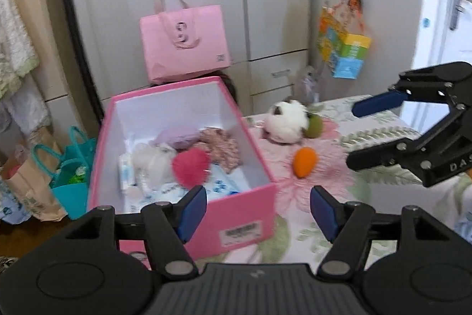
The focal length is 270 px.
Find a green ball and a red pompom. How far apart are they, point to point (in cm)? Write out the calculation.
Green ball: pixel (314, 126), depth ~ 48.6 cm
Red pompom: pixel (190, 166), depth ~ 36.6 cm
Offset in the image plane ~ 20.9 cm
Depth offset = 48.6 - 36.6 = 12.0 cm
Distance = sqrt(offset in the image plane**2 + depth offset**2) = sqrt(20.9**2 + 12.0**2) = 24.1 cm
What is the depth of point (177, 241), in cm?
7.5
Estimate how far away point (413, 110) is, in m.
0.869
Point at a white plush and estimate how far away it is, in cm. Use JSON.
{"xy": [286, 124], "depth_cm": 45.7}
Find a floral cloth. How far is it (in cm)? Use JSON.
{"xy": [383, 192], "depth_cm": 38.0}
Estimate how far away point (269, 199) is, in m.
0.272
